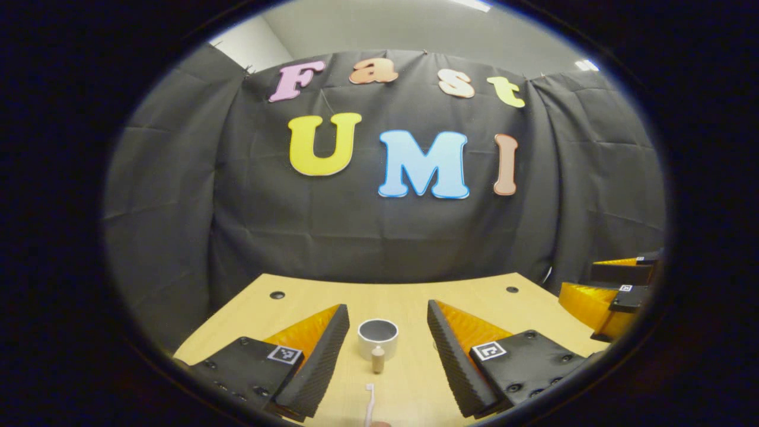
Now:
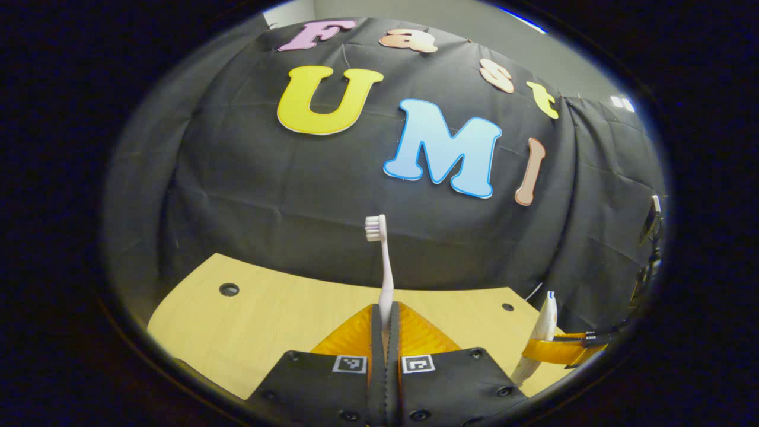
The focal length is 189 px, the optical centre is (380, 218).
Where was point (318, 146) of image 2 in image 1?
[328, 183]
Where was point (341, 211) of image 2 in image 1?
[355, 228]
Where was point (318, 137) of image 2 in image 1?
[326, 176]
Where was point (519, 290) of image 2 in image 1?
[529, 273]
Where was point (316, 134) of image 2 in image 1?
[324, 175]
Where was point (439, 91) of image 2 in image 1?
[408, 115]
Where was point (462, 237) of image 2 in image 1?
[455, 233]
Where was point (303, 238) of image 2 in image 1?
[330, 252]
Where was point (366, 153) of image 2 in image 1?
[363, 183]
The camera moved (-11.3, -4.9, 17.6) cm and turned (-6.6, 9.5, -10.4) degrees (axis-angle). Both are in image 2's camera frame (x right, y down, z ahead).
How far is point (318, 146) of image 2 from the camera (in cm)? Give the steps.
In image 1: (328, 183)
Lens distortion: too large to triangulate
Estimated depth ≈ 51.0 cm
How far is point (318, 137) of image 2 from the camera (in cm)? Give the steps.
In image 1: (326, 176)
Lens distortion: too large to triangulate
Estimated depth ≈ 50.3 cm
